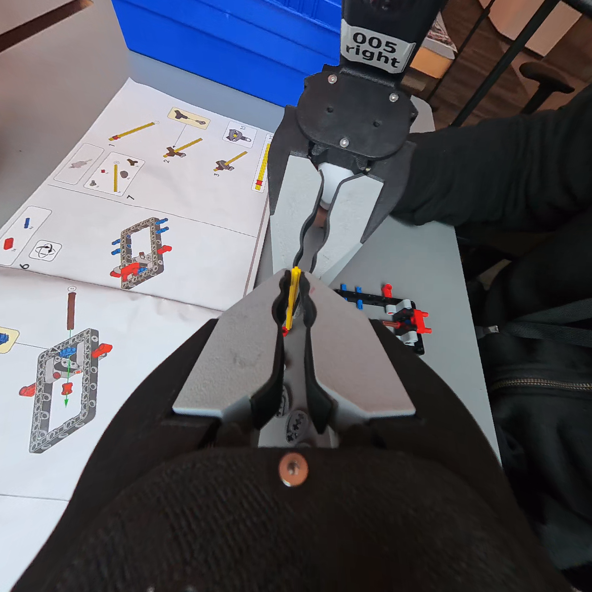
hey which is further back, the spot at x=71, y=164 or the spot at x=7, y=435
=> spot at x=71, y=164
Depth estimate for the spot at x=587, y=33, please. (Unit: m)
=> 3.128
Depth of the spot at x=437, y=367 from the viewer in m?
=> 0.242
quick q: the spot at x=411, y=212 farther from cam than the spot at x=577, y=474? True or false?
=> True
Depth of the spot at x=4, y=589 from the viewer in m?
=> 0.119
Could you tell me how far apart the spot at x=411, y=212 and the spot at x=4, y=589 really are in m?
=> 0.424
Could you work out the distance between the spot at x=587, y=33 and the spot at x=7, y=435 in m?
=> 5.923
